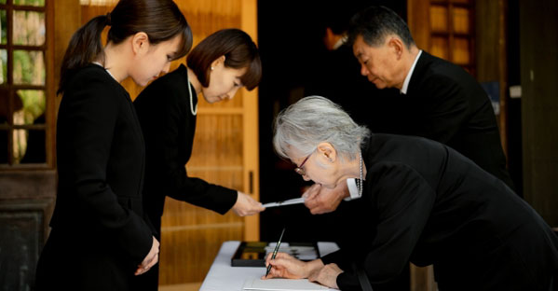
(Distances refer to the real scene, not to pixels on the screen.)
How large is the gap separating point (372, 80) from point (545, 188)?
1834mm

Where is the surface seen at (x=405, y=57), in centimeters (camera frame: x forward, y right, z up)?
(231, 58, 41)

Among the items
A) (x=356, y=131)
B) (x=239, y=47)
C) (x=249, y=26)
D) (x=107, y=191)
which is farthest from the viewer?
(x=249, y=26)

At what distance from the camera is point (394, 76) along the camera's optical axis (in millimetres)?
2360

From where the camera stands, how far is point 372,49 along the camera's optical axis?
2.37m

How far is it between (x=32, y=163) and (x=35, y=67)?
58 cm

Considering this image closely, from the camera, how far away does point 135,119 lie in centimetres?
138

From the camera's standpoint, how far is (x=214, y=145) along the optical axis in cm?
349

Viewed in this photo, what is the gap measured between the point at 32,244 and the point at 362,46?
2.14m

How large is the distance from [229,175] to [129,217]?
7.43ft

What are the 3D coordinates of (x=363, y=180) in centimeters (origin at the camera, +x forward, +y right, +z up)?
(156, 26, -11)

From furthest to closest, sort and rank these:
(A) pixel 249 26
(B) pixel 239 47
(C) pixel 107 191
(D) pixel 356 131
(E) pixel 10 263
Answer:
1. (A) pixel 249 26
2. (E) pixel 10 263
3. (B) pixel 239 47
4. (D) pixel 356 131
5. (C) pixel 107 191

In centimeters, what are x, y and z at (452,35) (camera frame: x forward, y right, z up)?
(370, 128, 81)

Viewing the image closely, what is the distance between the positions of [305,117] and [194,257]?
2.28 meters

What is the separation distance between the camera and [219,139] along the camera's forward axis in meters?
3.51

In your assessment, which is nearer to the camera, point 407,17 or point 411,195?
point 411,195

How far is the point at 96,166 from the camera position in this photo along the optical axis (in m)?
1.20

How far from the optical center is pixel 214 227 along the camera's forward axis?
3474mm

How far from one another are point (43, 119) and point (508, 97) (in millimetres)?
3143

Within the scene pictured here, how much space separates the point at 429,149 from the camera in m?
1.39

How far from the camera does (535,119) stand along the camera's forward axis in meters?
3.48

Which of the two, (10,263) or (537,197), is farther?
(537,197)

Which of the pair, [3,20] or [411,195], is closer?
[411,195]
